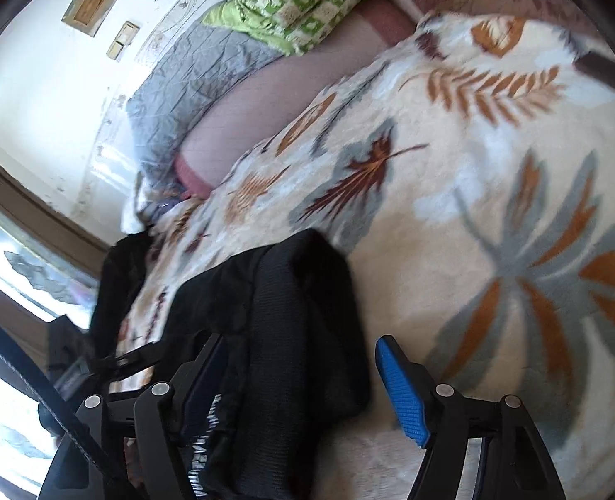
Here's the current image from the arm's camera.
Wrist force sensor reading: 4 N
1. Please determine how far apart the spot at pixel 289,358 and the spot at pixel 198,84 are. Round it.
Around 67 cm.
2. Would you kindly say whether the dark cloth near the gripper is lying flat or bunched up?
Bunched up
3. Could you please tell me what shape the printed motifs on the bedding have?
Leaf shapes
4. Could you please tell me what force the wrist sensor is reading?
The wrist force sensor is reading 4 N.
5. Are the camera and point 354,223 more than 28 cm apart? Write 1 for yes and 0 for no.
0
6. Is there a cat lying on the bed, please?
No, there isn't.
